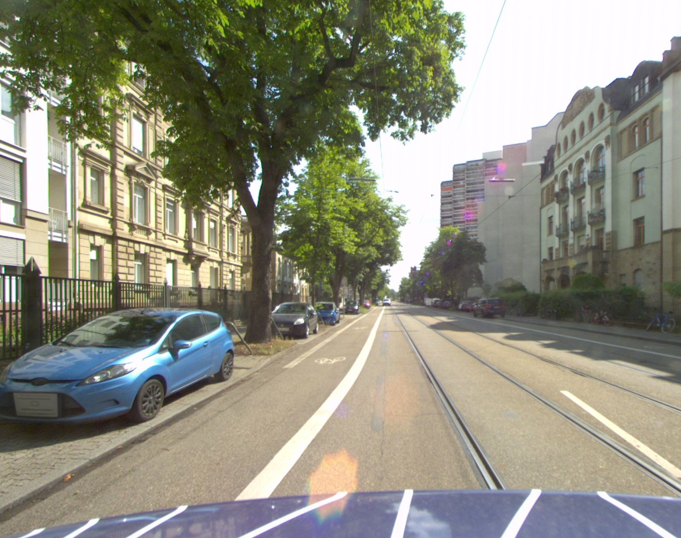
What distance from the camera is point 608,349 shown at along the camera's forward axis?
35.4 ft

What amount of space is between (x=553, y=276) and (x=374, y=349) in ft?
94.5

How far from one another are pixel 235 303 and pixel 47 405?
55.1 ft

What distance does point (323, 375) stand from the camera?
8500 mm

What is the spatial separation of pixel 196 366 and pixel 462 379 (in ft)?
16.0

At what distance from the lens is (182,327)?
6.75m

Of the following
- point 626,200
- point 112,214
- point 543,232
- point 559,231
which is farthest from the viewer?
point 543,232

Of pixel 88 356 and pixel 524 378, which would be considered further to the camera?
pixel 524 378

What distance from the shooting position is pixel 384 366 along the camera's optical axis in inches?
355

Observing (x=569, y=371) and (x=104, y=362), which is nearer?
(x=104, y=362)

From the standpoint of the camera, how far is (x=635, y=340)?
1273 centimetres

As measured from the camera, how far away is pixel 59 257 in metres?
19.1

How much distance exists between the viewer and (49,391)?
4.96m

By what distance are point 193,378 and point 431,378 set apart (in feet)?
14.5

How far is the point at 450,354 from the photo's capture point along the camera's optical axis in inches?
424

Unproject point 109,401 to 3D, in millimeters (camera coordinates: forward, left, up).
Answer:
(5024, 2712, -1622)

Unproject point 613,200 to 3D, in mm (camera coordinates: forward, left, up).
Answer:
(26346, -21140, 5416)

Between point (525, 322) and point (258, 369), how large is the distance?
812 inches

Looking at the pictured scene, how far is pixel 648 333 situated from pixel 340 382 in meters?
14.9

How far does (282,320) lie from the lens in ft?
50.9

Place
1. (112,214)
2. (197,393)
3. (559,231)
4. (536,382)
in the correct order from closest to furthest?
(536,382)
(197,393)
(112,214)
(559,231)

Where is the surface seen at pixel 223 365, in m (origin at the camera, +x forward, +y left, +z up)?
(7.88, 2.22, -1.94)

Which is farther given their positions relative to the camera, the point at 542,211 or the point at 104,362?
the point at 542,211
